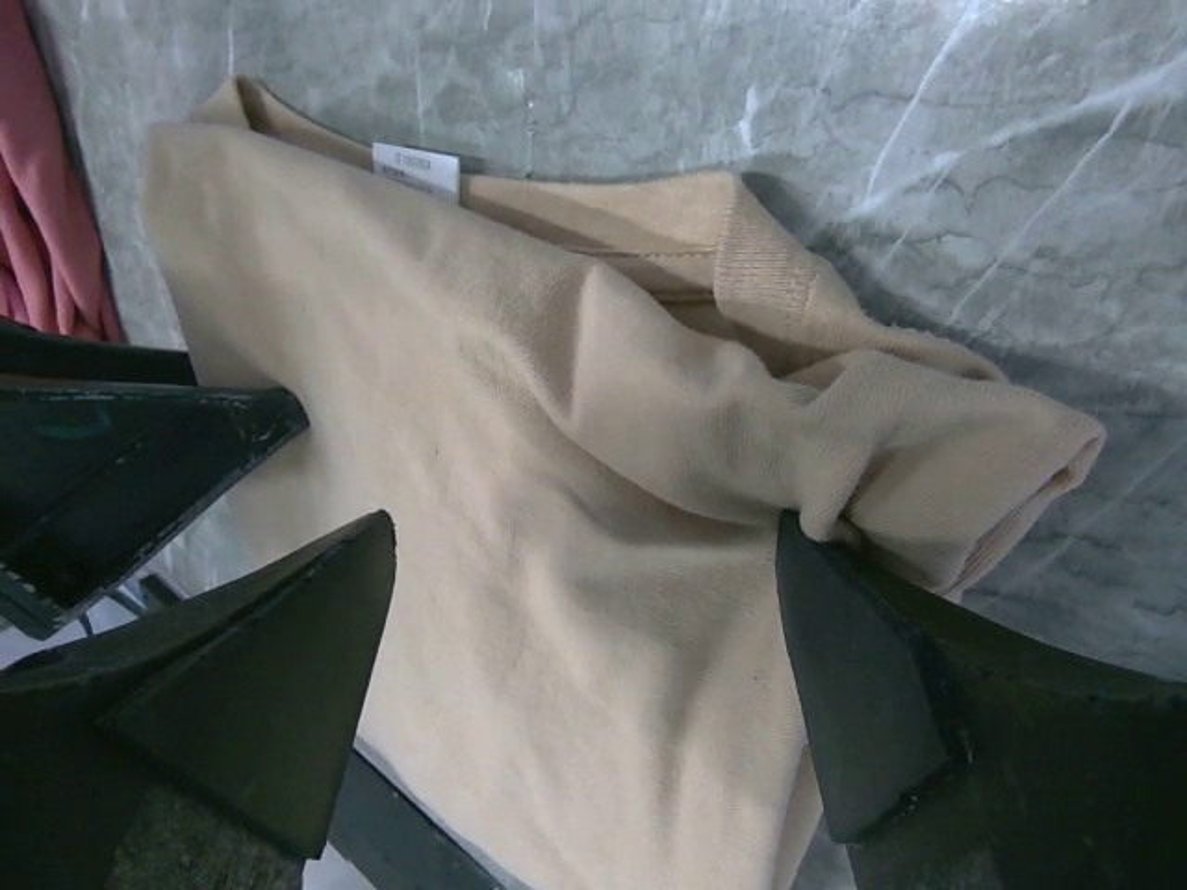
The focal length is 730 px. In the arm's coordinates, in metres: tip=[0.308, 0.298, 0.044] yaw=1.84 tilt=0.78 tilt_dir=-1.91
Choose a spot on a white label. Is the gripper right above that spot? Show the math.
White label: pixel (434, 175)
Going straight down, the gripper lands at: (613, 511)
Offset right in the picture ≈ -0.071 m
Offset up in the picture ≈ 0.061 m
Picture right, in the arm's axes = (cos(yaw), sin(yaw)) = (cos(1.84), sin(1.84)) = (-0.266, 0.964)
Picture up, in the arm's axes = (-sin(yaw), cos(yaw)) = (-0.964, -0.266)
Move = offset right × picture right + offset up × picture up = -0.071 × (-0.266, 0.964) + 0.061 × (-0.964, -0.266) = (-0.040, -0.085) m
New position = tip + move = (0.308, 0.298) + (-0.040, -0.085) = (0.268, 0.213) m
Distance to move = √((-0.040)² + (-0.085)²) = 0.094 m
Lined up (within 0.02 m)? 0.094 ≥ 0.02, so no
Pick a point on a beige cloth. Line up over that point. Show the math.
Beige cloth: pixel (583, 406)
Going straight down, the gripper lands at: (613, 511)
Offset right in the picture ≈ -0.006 m
Offset up in the picture ≈ 0.022 m
Picture right, in the arm's axes = (cos(yaw), sin(yaw)) = (cos(1.84), sin(1.84)) = (-0.266, 0.964)
Picture up, in the arm's axes = (-sin(yaw), cos(yaw)) = (-0.964, -0.266)
Move = offset right × picture right + offset up × picture up = -0.006 × (-0.266, 0.964) + 0.022 × (-0.964, -0.266) = (-0.020, -0.012) m
New position = tip + move = (0.308, 0.298) + (-0.020, -0.012) = (0.288, 0.286) m
Distance to move = √((-0.020)² + (-0.012)²) = 0.023 m
Already lined up (within 0.02 m)? 0.023 ≥ 0.02, so no
